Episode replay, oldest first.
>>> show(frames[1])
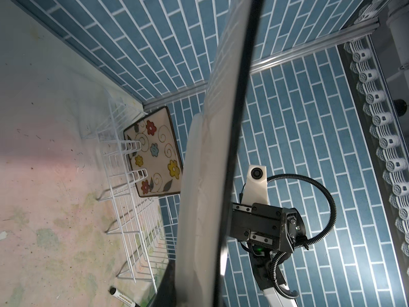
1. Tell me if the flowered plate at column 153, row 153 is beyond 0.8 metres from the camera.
nope
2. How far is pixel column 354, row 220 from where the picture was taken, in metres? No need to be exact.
about 0.67 metres
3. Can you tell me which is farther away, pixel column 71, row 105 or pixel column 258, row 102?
pixel column 258, row 102
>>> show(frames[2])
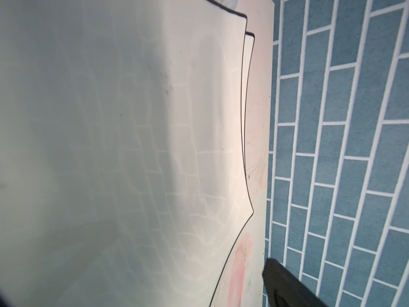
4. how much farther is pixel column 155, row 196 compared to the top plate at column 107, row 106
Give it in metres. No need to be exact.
about 0.04 metres
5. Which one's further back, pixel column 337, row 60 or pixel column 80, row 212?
pixel column 337, row 60
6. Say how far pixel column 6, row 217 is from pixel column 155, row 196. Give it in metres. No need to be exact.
about 0.09 metres
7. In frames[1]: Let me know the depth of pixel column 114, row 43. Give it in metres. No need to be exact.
about 0.50 metres
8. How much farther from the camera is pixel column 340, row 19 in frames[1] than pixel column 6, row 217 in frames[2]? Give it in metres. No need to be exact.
0.61 metres
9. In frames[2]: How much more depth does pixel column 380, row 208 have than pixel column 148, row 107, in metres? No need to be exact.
about 0.24 metres
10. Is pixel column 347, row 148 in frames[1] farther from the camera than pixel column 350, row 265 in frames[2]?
yep
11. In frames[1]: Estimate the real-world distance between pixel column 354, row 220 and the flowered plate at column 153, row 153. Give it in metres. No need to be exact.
about 0.75 metres
